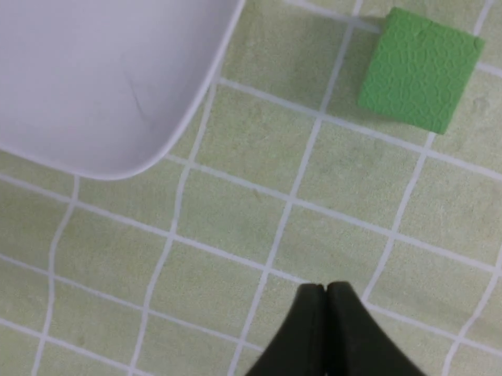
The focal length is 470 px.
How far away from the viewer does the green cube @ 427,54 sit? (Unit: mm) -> Roughly 163 mm from the viewpoint.
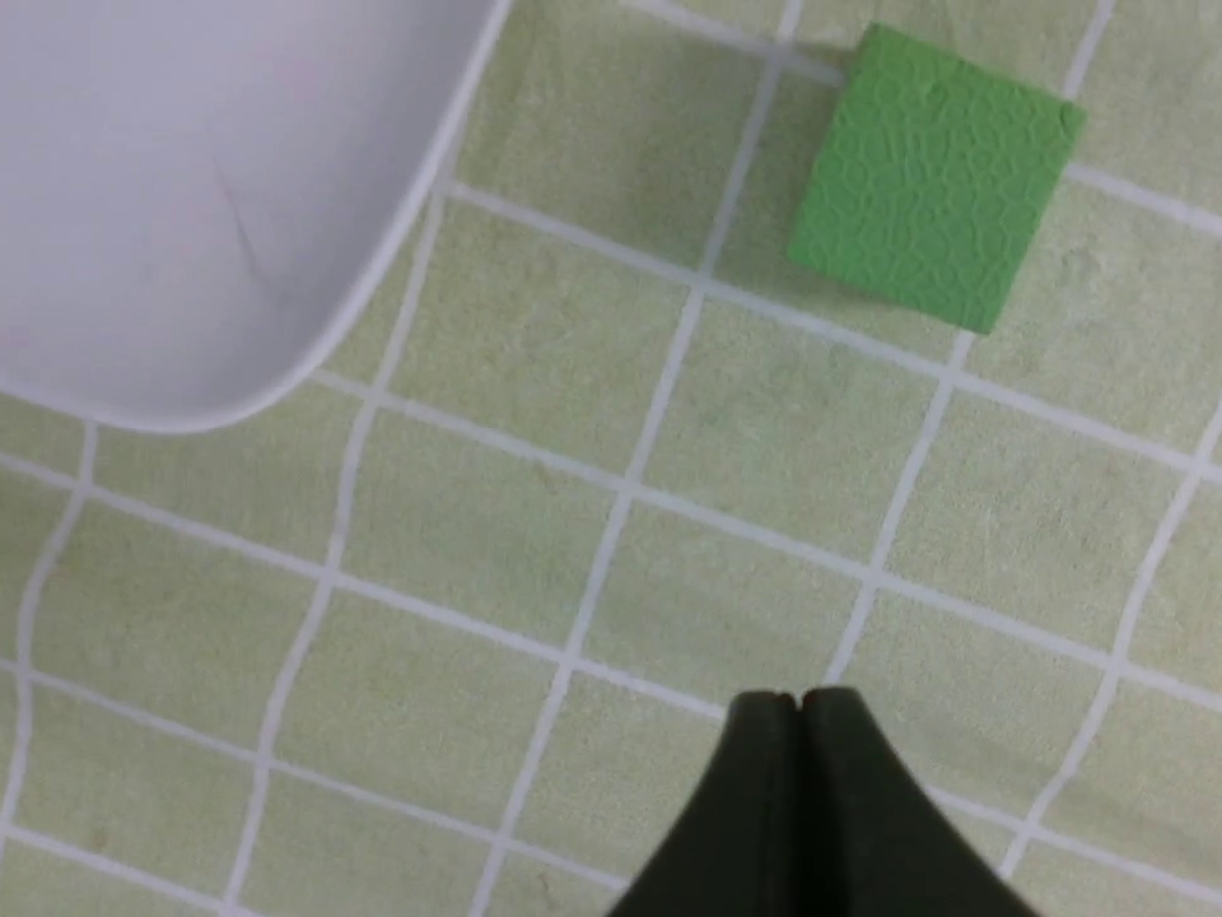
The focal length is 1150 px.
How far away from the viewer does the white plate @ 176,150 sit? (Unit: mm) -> Roughly 199 mm from the viewpoint.
